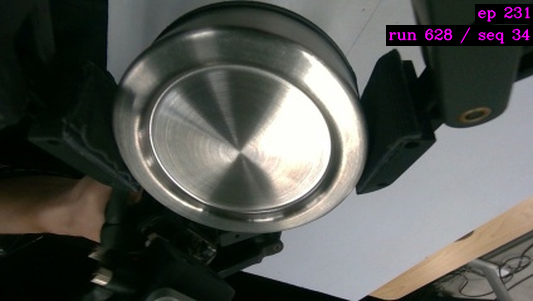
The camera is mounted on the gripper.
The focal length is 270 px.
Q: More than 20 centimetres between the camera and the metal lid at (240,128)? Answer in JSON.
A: {"value": false}
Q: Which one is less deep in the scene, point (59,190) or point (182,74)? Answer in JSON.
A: {"value": "point (182,74)"}
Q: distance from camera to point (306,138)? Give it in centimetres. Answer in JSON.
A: {"value_cm": 8.2}
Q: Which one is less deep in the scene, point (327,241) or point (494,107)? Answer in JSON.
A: {"value": "point (494,107)"}
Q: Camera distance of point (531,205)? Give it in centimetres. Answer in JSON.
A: {"value_cm": 36.1}
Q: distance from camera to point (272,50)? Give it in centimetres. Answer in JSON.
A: {"value_cm": 6.6}
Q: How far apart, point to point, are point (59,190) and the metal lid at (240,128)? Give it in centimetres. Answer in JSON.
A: {"value_cm": 20.3}
